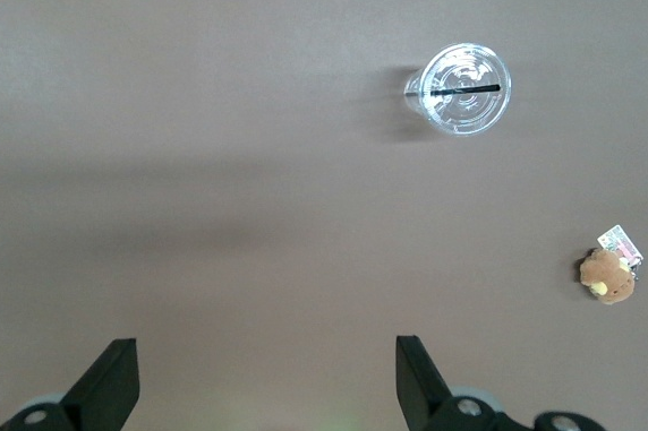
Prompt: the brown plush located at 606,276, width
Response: 7.7 cm

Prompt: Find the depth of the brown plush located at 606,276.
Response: 62.8 cm

